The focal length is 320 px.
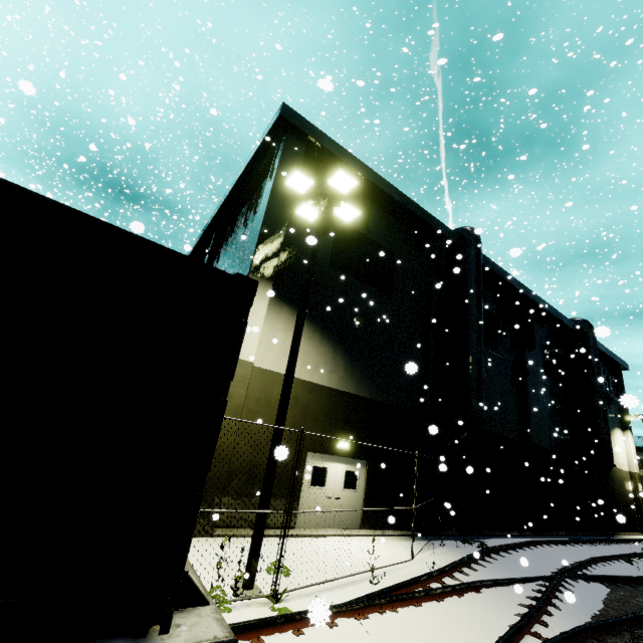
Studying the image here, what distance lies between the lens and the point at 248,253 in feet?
40.3

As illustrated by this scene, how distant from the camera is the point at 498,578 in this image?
900 centimetres

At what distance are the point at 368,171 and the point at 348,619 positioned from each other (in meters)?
16.1

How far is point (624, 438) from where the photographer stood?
1180 centimetres

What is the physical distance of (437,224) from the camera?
1820 centimetres

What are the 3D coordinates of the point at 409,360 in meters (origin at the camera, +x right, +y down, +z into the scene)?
(4.38, 1.93, 16.02)

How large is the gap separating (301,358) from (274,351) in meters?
1.19

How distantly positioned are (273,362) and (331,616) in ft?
24.6

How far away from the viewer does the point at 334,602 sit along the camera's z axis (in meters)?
6.10

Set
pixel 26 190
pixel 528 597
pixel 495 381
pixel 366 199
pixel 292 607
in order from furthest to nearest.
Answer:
pixel 495 381
pixel 366 199
pixel 528 597
pixel 292 607
pixel 26 190

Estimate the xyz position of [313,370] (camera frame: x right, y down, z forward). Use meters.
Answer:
(-0.30, 1.93, 12.70)

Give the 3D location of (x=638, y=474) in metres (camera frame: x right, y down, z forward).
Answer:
(29.76, 14.39, 30.19)

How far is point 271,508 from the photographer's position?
10.7 metres

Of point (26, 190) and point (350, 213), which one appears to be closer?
point (26, 190)

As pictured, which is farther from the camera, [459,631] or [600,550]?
[600,550]

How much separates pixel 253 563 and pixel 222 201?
58.6 feet

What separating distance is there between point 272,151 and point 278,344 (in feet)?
30.2

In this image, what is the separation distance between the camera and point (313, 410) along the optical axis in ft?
40.4

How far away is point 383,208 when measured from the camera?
17203 mm

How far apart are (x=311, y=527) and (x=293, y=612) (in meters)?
6.83

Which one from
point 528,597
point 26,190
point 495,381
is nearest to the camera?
point 26,190

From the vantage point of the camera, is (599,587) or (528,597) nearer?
(528,597)

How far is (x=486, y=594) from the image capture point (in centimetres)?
776
